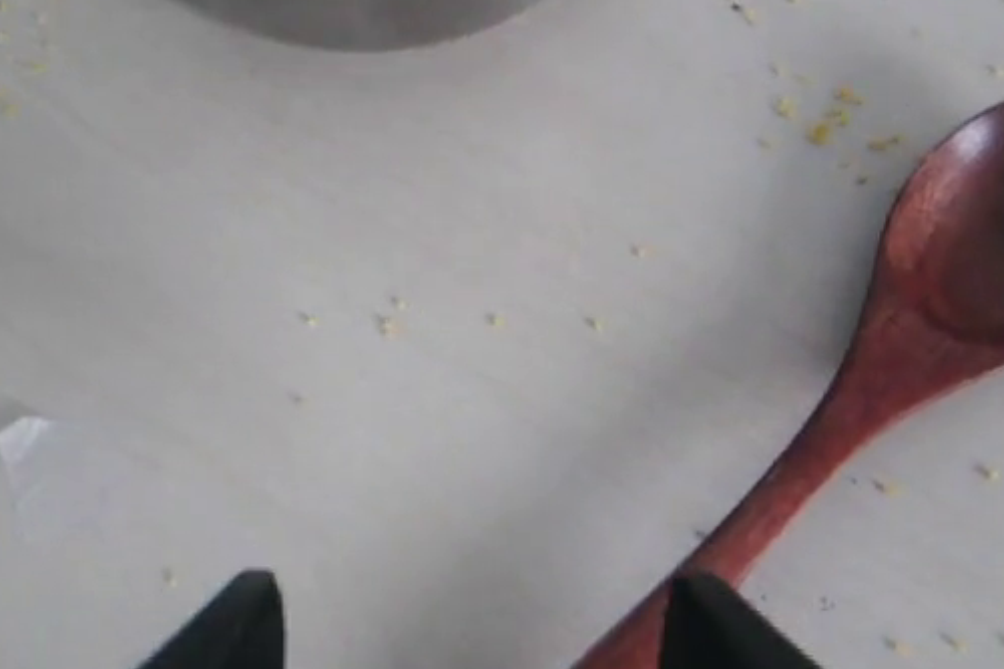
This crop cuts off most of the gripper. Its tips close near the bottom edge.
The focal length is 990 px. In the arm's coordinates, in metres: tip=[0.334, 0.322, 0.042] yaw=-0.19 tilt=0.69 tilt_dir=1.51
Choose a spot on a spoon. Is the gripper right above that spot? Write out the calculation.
Spoon: at (1002, 238)
Where the gripper would land: (500, 659)
Offset right in the picture ≈ 0.089 m
Offset up in the picture ≈ 0.072 m
Picture right, in the arm's axes = (cos(yaw), sin(yaw)) = (cos(-0.19), sin(-0.19)) = (0.982, -0.189)
Picture up, in the arm's axes = (-sin(yaw), cos(yaw)) = (0.189, 0.982)
Move = offset right * picture right + offset up * picture up = 0.089 * (0.982, -0.189) + 0.072 * (0.189, 0.982) = (0.101, 0.054) m
Target = tip + move = (0.334, 0.322) + (0.101, 0.054) = (0.435, 0.376) m
Distance to move = sqrt(0.101^2 + 0.054^2) = 0.115 m
Lined up (within 0.02 m)? 0.115 >= 0.02, so no
